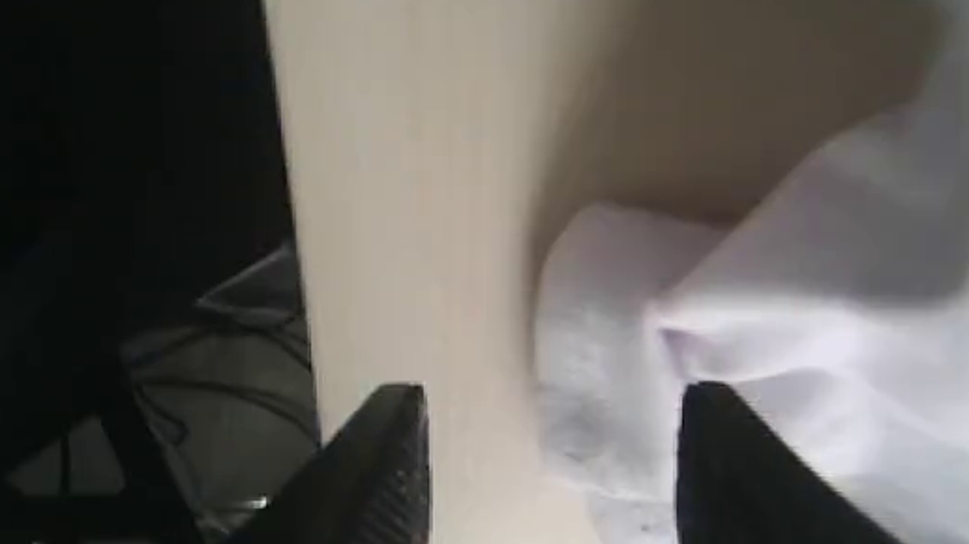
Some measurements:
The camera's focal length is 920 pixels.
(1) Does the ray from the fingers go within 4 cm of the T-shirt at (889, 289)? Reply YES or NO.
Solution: NO
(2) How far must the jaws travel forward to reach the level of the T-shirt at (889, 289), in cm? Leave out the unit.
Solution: 8.2
